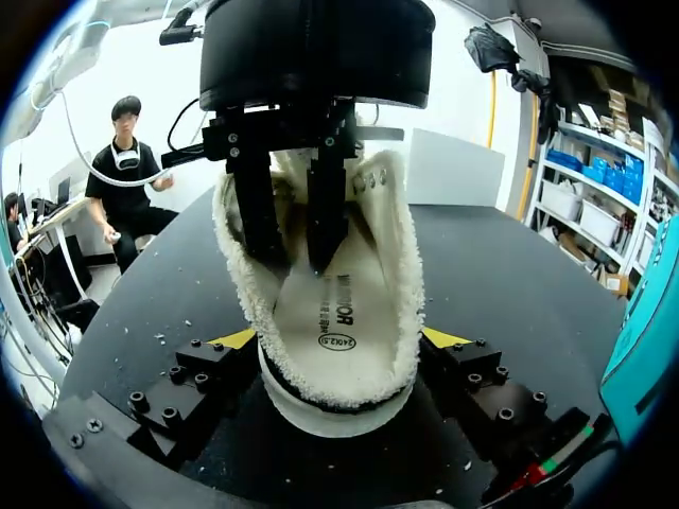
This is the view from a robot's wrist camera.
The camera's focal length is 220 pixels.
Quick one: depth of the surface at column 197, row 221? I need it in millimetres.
286 mm
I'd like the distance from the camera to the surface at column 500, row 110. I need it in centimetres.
124.4 cm
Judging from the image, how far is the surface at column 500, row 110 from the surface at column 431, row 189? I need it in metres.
1.806 m
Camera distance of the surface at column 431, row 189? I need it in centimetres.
39.0 cm
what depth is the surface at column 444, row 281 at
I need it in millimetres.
187 mm
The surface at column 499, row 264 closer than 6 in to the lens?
no
